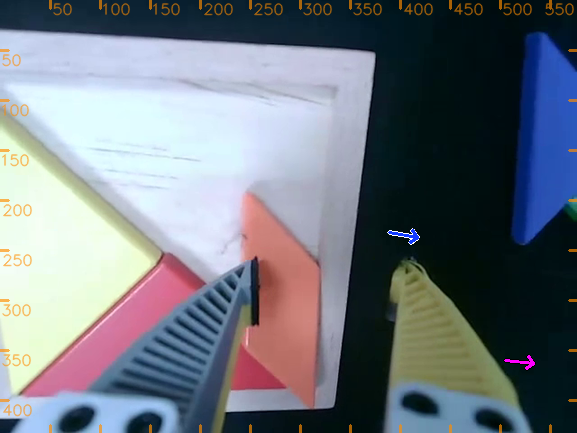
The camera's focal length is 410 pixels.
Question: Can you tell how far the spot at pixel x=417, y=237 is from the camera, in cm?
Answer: 13.3 centimeters

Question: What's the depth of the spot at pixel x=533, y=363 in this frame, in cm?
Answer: 15.0 centimeters

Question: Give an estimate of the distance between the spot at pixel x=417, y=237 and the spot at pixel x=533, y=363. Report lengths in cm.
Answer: 7.0 centimeters

